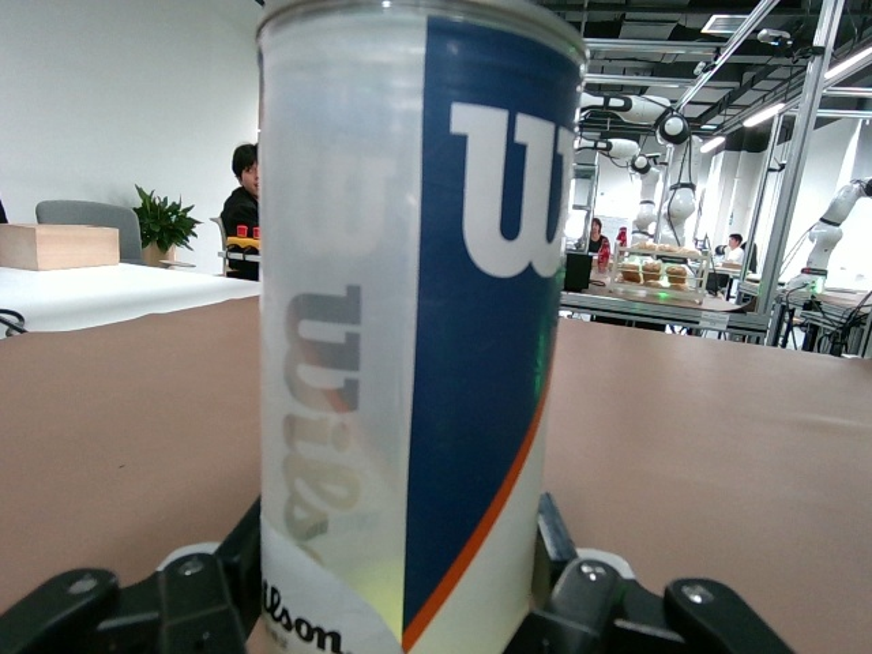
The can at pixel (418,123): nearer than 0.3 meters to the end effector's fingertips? Yes.
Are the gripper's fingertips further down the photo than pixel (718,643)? No.
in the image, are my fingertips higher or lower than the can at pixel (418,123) Lower.
